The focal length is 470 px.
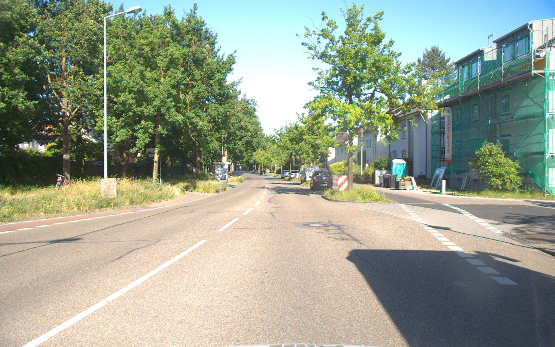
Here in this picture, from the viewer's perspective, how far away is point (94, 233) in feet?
38.8

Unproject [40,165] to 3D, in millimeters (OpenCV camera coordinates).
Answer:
(-18688, -386, 36150)

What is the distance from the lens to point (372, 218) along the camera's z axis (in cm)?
1517

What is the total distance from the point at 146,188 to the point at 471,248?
1994 centimetres

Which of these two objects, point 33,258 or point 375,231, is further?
point 375,231

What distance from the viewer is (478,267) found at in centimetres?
769

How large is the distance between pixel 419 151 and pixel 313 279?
43301 millimetres

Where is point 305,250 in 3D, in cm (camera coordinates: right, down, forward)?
(46, 148, 907)

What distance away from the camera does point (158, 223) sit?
14.0 m

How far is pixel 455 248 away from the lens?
9.53m

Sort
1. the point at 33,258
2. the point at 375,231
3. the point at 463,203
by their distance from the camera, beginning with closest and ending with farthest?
the point at 33,258 → the point at 375,231 → the point at 463,203

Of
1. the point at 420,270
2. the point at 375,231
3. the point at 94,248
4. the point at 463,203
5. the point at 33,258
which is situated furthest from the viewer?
the point at 463,203

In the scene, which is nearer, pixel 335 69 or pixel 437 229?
pixel 437 229

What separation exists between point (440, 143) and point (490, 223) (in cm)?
2867

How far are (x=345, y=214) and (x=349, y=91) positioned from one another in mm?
12098

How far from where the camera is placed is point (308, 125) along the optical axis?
156 feet

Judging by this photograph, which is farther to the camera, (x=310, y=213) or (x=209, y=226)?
(x=310, y=213)

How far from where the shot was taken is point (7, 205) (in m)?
16.9

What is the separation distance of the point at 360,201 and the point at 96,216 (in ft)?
38.5

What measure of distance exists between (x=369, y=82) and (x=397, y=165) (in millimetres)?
16643

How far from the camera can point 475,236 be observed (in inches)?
452

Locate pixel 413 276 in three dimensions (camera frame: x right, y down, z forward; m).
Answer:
(1.99, 1.52, 7.04)

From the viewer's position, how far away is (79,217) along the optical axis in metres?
16.9
